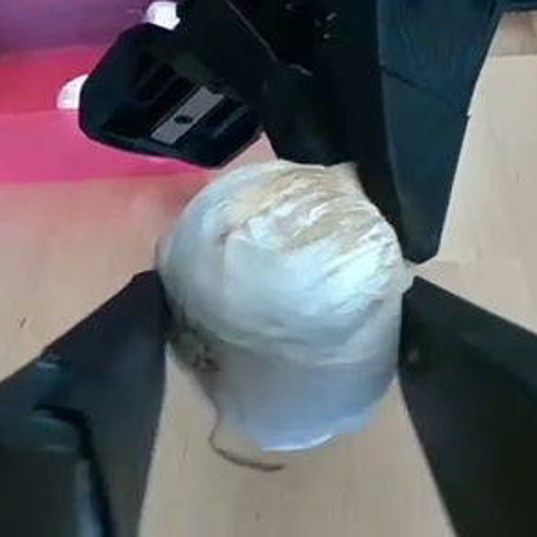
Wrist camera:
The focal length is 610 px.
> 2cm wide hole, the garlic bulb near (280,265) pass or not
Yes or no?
No.
